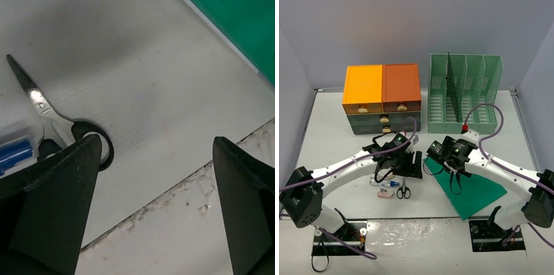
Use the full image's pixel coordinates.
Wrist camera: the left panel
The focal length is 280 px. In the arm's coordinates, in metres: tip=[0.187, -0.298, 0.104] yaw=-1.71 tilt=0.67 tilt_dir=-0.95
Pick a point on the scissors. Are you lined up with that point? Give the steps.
Scissors: pixel (49, 115)
Going straight down, the gripper lands at: (107, 90)
Gap right in the picture ≈ -0.044 m
Gap up in the picture ≈ -0.010 m
Picture right, in the arm's axes = (cos(yaw), sin(yaw)) = (cos(-1.71), sin(-1.71)) = (-0.139, -0.990)
Picture up, in the arm's axes = (-sin(yaw), cos(yaw)) = (0.990, -0.139)
Move = gap right × picture right + gap up × picture up = -0.044 × (-0.139, -0.990) + (-0.010) × (0.990, -0.139) = (-0.004, 0.045) m
Target = tip + move = (0.187, -0.298) + (-0.004, 0.045) = (0.183, -0.253) m
Distance to move = √((-0.004)² + 0.045²) = 0.045 m
Lined up (within 0.02 m)? 0.045 ≥ 0.02, so no
